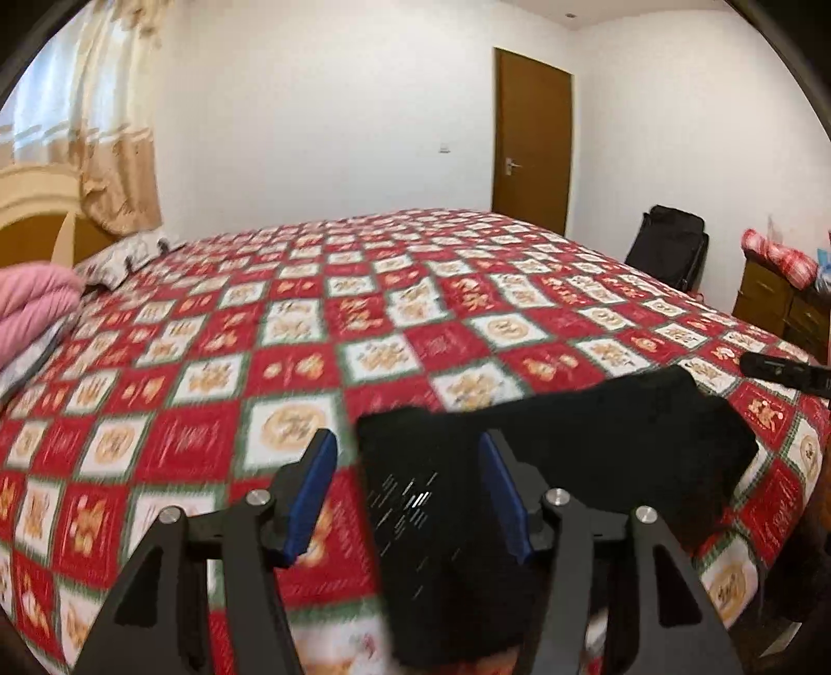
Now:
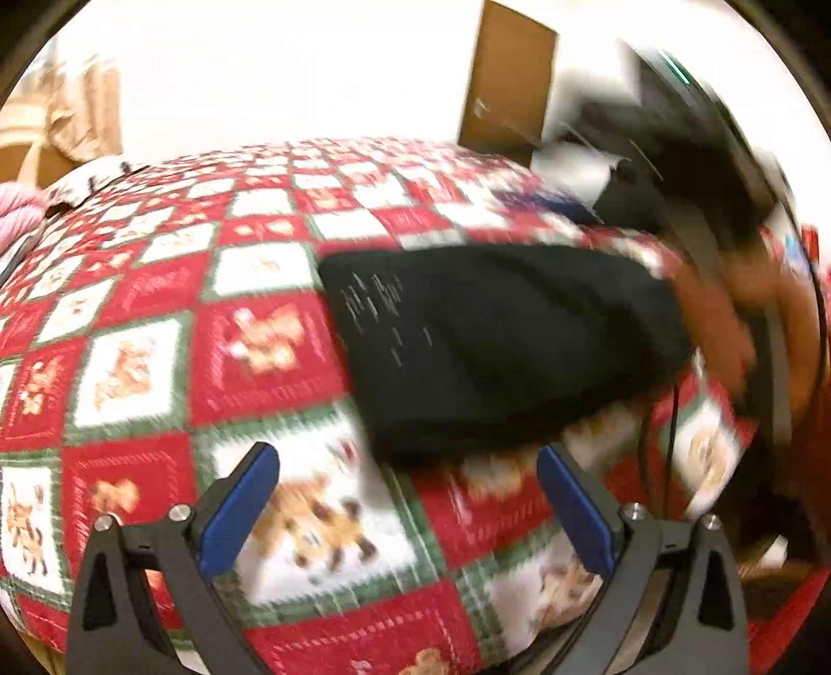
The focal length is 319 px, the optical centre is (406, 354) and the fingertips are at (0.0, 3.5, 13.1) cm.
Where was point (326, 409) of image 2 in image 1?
[353, 606]
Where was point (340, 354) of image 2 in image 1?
[369, 551]
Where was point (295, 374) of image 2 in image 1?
[325, 571]
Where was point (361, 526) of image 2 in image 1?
out of view
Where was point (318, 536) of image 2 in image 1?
out of view
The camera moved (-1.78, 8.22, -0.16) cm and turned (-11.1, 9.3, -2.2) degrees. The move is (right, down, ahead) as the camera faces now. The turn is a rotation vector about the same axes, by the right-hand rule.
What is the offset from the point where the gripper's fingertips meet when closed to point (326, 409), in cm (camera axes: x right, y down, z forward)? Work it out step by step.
Same point in image 1: (353, 606)
Lens distortion: too large to triangulate
Estimated depth ≈ 15.0 cm
Right of the camera ≈ -3.9 cm
Down from the camera ≈ 2.7 cm
Offset = (right, down, depth) - fingertips = (-3.9, 2.7, 15.0) - (0.0, 3.5, 13.1) = (-3.9, -0.8, 1.9) cm
Would the fingertips close on that exact spot? no
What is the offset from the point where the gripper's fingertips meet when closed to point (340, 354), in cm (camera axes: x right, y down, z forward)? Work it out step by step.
Same point in image 1: (369, 551)
Lens distortion: too large to triangulate
Estimated depth ≈ 17.6 cm
Right of the camera = (x - centre x) · depth / focal length = (340 - 406) · 17.6 / 319 = -3.6 cm
Down from the camera = (y - centre y) · depth / focal length = (354 - 354) · 17.6 / 319 = 0.0 cm
Offset = (right, down, depth) - fingertips = (-3.6, 0.0, 17.6) - (0.0, 3.5, 13.1) = (-3.6, -3.5, 4.5) cm
Would the fingertips close on that exact spot? no
